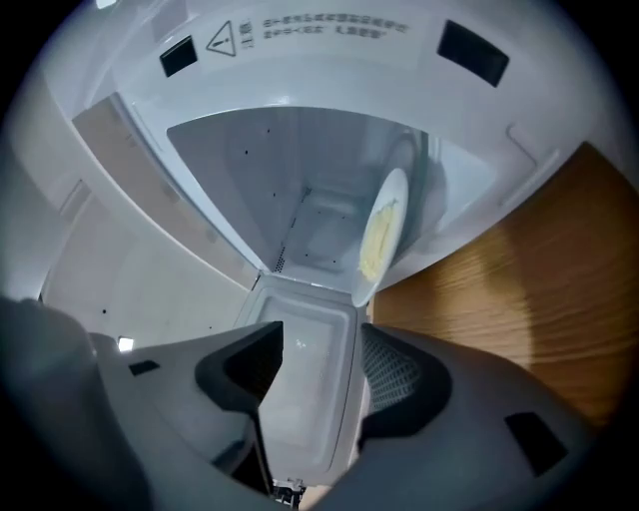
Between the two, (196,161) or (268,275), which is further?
(268,275)

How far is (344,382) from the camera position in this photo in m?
0.20

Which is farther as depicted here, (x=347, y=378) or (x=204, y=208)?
(x=347, y=378)

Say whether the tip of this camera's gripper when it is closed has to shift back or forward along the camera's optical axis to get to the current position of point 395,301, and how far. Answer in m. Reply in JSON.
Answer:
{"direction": "forward", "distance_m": 0.102}

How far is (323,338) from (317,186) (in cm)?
36.0

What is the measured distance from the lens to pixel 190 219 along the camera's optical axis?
108.6cm

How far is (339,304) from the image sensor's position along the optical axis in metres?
0.28

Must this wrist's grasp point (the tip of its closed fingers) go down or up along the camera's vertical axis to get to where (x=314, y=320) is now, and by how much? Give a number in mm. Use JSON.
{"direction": "down", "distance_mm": 74}

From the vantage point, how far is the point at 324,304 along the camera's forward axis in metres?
0.28

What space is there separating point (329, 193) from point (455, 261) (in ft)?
1.11

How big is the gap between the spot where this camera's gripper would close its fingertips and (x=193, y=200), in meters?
0.15

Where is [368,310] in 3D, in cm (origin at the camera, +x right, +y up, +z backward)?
(9.4, -11.5, -27.7)

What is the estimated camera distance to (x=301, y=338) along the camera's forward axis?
0.24m

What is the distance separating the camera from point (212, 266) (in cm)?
150.5

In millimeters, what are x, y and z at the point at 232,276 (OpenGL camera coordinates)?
(-1225, -339, -1900)

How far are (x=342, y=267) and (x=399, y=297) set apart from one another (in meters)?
0.13

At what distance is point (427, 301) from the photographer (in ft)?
0.45

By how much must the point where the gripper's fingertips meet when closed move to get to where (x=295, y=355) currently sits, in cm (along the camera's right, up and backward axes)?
(-3.6, -12.1, -11.7)

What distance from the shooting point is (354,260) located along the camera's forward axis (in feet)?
1.05

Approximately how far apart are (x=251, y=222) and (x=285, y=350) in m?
0.21

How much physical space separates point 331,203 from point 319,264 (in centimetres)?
17.4

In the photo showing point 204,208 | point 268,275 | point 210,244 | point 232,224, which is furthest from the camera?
point 210,244

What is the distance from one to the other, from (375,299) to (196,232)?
62.96 inches

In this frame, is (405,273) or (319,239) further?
(319,239)

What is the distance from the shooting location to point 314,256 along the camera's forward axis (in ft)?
1.06

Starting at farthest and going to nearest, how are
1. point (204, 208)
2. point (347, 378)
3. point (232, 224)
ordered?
point (347, 378), point (232, 224), point (204, 208)

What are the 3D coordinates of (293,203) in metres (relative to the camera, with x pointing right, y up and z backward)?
(-0.062, 0.111, -0.327)
